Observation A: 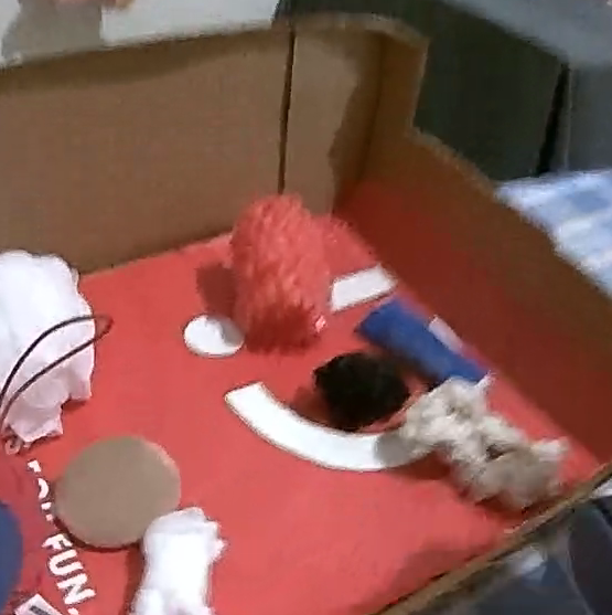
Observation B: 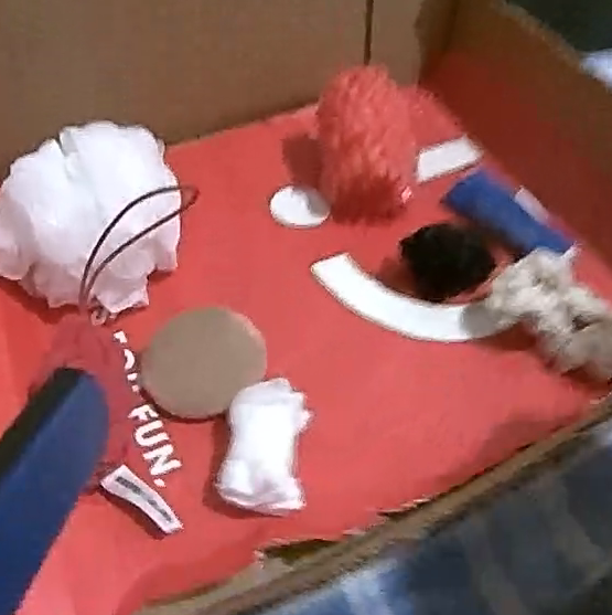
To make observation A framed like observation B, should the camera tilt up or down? Down.
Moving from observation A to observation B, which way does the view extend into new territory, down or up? Down.
